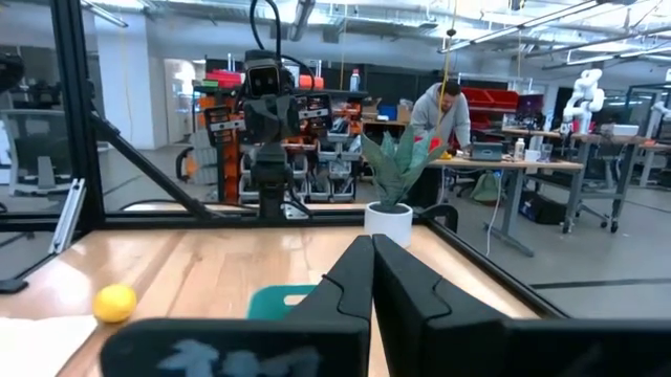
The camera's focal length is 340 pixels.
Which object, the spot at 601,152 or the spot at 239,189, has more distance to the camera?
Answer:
The spot at 601,152.
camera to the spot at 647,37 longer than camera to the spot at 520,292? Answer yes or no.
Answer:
Yes.
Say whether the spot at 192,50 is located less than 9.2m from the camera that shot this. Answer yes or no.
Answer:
Yes.
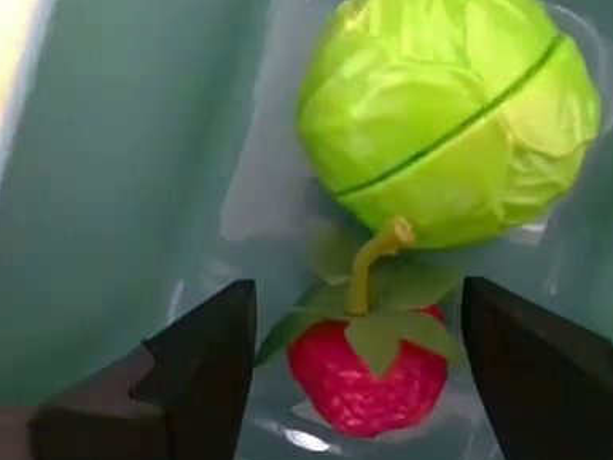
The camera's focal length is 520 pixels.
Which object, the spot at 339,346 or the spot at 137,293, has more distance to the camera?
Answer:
The spot at 137,293.
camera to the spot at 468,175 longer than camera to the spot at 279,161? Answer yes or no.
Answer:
No.
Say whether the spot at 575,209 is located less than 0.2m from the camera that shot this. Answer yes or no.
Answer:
Yes.
